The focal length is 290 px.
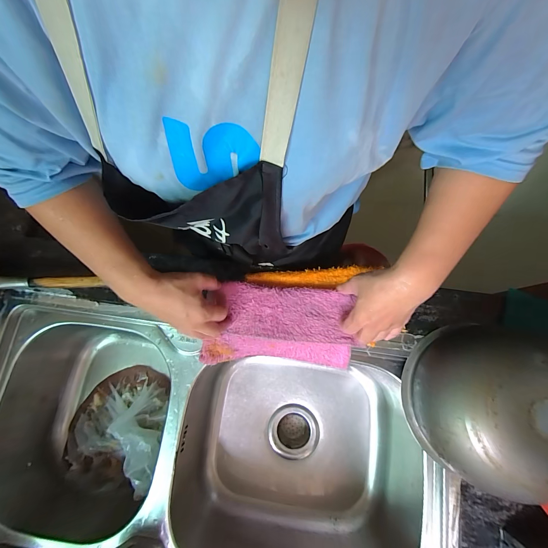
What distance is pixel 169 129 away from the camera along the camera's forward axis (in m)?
0.207

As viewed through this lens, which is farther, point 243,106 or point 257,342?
point 257,342

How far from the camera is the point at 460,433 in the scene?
34.9 cm

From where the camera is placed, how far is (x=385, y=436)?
594 mm

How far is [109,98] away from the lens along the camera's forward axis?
19.6 centimetres

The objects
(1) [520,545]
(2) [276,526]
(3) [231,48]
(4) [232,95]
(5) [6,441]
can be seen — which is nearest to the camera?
(3) [231,48]

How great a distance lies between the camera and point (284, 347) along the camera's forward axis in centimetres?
47.6

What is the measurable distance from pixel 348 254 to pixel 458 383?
777 millimetres

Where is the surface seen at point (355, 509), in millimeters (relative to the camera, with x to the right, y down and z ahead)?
(161, 465, 564)

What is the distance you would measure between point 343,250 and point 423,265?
2.681 ft

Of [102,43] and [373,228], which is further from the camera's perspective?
[373,228]

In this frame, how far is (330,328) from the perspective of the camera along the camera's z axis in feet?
1.514

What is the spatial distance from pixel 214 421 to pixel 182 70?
622 millimetres

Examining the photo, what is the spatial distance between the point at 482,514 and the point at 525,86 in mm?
549

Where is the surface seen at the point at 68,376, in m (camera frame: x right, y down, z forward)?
(-0.433, 0.217, 0.601)

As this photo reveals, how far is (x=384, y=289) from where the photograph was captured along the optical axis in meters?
0.337

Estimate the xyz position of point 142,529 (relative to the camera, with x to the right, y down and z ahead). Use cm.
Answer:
(-20.6, 40.0, 44.6)

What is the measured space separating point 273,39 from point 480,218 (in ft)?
0.906

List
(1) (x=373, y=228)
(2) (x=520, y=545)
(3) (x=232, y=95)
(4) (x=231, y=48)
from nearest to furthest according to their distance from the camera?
1. (4) (x=231, y=48)
2. (3) (x=232, y=95)
3. (2) (x=520, y=545)
4. (1) (x=373, y=228)

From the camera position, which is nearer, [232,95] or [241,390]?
[232,95]

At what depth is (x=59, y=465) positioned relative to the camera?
53.6 cm

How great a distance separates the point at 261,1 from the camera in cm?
15.0

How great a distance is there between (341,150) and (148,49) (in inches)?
5.56
